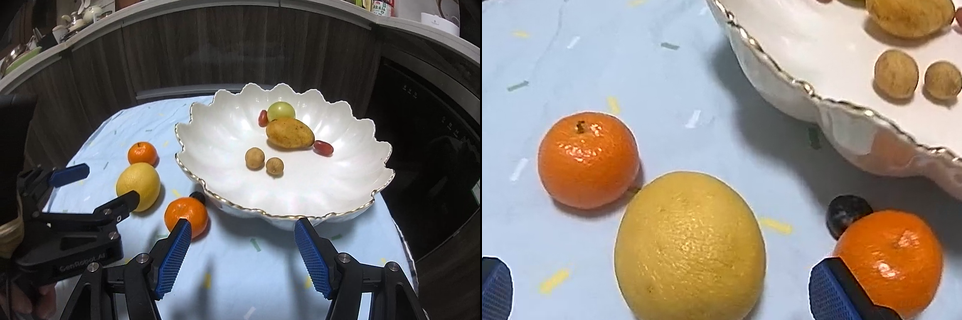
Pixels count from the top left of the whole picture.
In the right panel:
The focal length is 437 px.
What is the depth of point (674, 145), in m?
0.226
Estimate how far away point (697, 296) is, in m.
0.130
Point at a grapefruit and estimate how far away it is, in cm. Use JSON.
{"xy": [690, 252], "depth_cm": 13.2}
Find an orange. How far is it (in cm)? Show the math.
Pixel: (588, 160)
Opposite edges: (537, 171), (638, 151)
Span in pixels = √((638 − 537)² + (171 − 151)²) = 103 px
True span ≈ 4.7 cm
Distance = focal length × true span / span in pixels = 437 × 4.7 / 103 = 19.9 cm
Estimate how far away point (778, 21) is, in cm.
26.8
